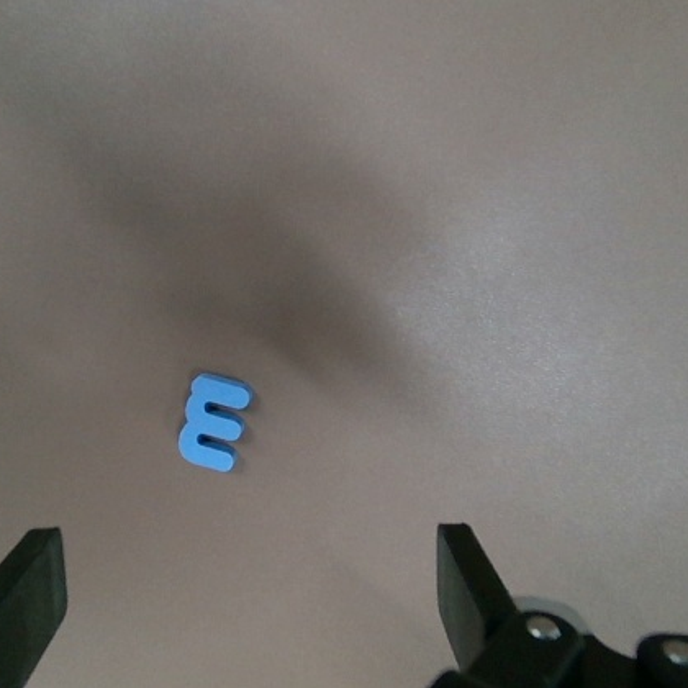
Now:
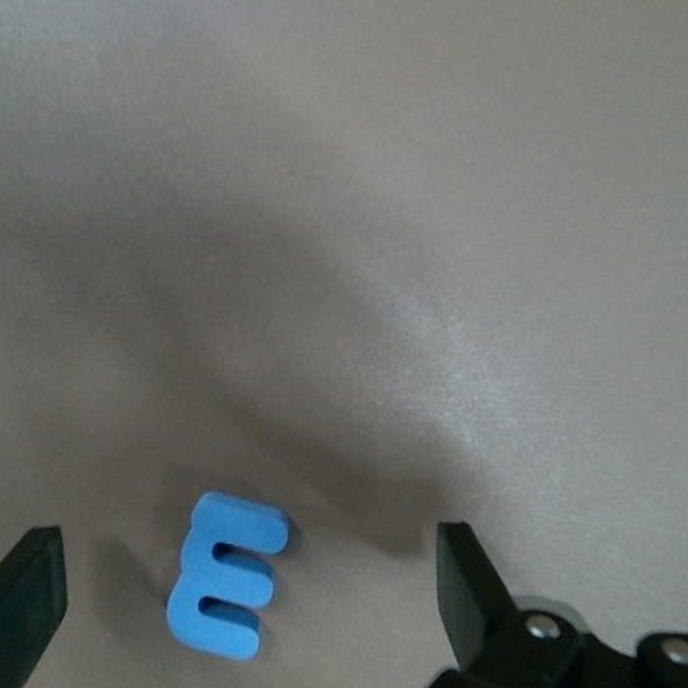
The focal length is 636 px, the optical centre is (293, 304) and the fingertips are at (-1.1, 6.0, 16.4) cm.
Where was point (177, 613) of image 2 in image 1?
[183, 443]
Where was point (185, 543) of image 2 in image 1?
[188, 403]
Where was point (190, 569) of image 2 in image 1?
[192, 418]
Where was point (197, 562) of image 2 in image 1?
[196, 415]
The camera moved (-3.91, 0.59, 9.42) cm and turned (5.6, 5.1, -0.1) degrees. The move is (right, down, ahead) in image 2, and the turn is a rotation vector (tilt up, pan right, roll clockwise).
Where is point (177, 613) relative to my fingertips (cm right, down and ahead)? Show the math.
In image 1: (183, 443)
Lens distortion: small
Without the rotation = (183, 443) rotated by (-5.6, -5.1, 0.1) degrees = (119, 513)
Parallax in y = 513 - 613 = -100 px
Pixels from centre = 513 - 304 = 209 px
Depth = (focal length · move down - pixels from centre · move ahead) / parallax = (636 · 0.59 - 209 · 9.42) / (-100) = (375.24 - 1968.78) / (-100) = -1593.54 / (-100) = 15.9 cm
Right of the camera = (x - centre x) · depth / focal length = (177 - 293) · 15.9 / 636 = -2.9 cm
Down from the camera = (y - centre y) · depth / focal length = (613 - 304) · 15.9 / 636 = 7.7 cm
Offset = (right, down, depth) - fingertips = (-2.9, 7.7, 15.9) - (-1.1, 6.0, 16.4) = (-1.8, 1.7, -0.5) cm
Would closing now pinch that exact spot? no
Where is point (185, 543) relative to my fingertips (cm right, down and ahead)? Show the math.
In image 1: (188, 403)
Lens distortion: small
Without the rotation = (188, 403) rotated by (-5.6, -5.1, 0.1) degrees = (126, 470)
Parallax in y = 470 - 543 = -73 px
Pixels from centre = 470 - 304 = 166 px
Depth = (focal length · move down - pixels from centre · move ahead) / parallax = (636 · 0.59 - 166 · 9.42) / (-73) = (375.24 - 1563.72) / (-73) = -1188.48 / (-73) = 16.3 cm
Right of the camera = (x - centre x) · depth / focal length = (185 - 293) · 16.3 / 636 = -2.8 cm
Down from the camera = (y - centre y) · depth / focal length = (543 - 304) · 16.3 / 636 = 6.1 cm
Offset = (right, down, depth) - fingertips = (-2.8, 6.1, 16.3) - (-1.1, 6.0, 16.4) = (-1.7, 0.1, -0.1) cm
Would closing now pinch that exact spot? yes
